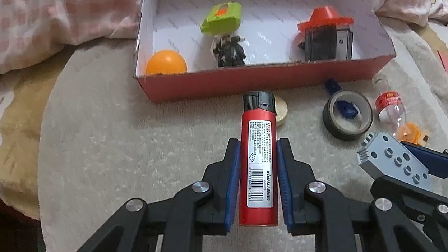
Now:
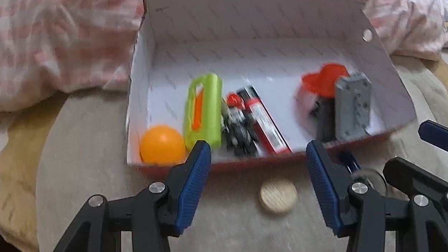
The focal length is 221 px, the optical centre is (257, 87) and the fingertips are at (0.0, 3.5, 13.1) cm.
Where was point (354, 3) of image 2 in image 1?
out of view
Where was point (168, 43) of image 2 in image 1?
out of view
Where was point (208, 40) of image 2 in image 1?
out of view
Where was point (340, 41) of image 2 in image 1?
out of view
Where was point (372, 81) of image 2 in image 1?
[354, 25]
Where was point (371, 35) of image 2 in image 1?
out of view
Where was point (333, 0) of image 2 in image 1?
out of view
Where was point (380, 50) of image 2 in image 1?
out of view
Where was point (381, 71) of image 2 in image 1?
[362, 17]
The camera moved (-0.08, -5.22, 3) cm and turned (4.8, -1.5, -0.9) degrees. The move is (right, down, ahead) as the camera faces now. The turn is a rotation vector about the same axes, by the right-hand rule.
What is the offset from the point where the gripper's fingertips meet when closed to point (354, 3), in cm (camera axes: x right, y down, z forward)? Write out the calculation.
Match in image 1: out of view, so can't triangulate
Depth ≈ 25.3 cm
Right of the camera ≈ 12.7 cm
Down from the camera ≈ -11.0 cm
Offset = (right, down, depth) − fingertips = (12.7, -11.0, 25.3) − (0.0, 3.5, 13.1) = (12.7, -14.5, 12.2) cm
Would closing now pinch that exact spot? no
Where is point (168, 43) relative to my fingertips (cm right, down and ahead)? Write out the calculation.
Match in image 1: out of view, so can't triangulate
Depth ≈ 25.7 cm
Right of the camera ≈ -11.1 cm
Down from the camera ≈ -5.5 cm
Offset = (right, down, depth) − fingertips = (-11.1, -5.5, 25.7) − (0.0, 3.5, 13.1) = (-11.1, -9.0, 12.6) cm
Would closing now pinch that exact spot? no
